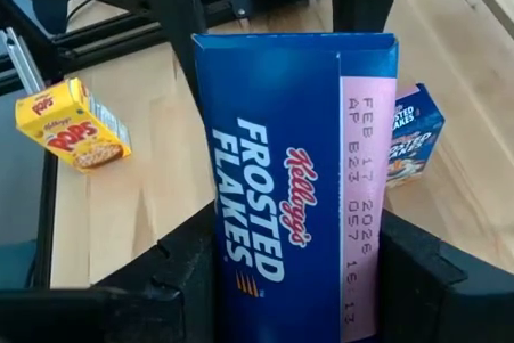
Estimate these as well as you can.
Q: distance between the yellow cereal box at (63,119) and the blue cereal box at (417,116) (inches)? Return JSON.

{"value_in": 14.2}

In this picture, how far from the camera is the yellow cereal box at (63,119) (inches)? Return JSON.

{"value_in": 16.0}

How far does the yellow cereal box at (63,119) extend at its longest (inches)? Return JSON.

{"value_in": 4.9}

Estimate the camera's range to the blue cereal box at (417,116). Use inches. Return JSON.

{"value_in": 11.9}

